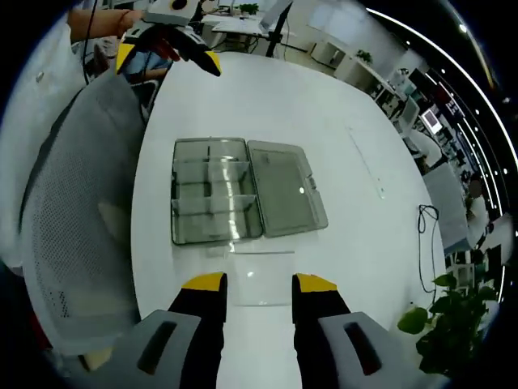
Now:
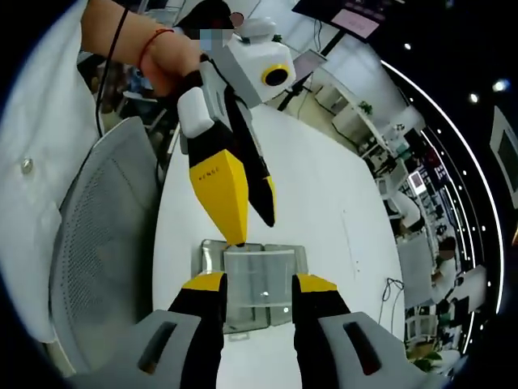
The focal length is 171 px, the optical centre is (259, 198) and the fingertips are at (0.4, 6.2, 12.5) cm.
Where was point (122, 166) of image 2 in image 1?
[105, 104]
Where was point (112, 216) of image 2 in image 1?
[96, 152]
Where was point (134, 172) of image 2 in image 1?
[118, 110]
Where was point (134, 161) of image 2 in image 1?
[117, 101]
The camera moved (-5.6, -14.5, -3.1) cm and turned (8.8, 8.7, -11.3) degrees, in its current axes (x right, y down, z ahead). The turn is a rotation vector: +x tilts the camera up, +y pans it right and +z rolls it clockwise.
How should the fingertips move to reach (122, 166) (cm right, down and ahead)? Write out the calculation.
In image 1: (105, 104)
Lens distortion: too large to triangulate
Estimated depth ~ 19.3 cm
Right of the camera ~ -20.5 cm
Down from the camera ~ -4.7 cm
From the fingertips = (right, down, depth) - fingertips = (-20.5, -4.7, 19.3) - (0.4, 6.2, 12.5) = (-20.9, -10.9, 6.8) cm
Between the fingers? no
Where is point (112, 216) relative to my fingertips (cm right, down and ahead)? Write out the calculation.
In image 1: (96, 152)
Lens distortion: too large to triangulate
Estimated depth ~ 18.2 cm
Right of the camera ~ -21.6 cm
Down from the camera ~ 2.7 cm
From the fingertips = (right, down, depth) - fingertips = (-21.6, 2.7, 18.2) - (0.4, 6.2, 12.5) = (-22.0, -3.5, 5.7) cm
Between the fingers? no
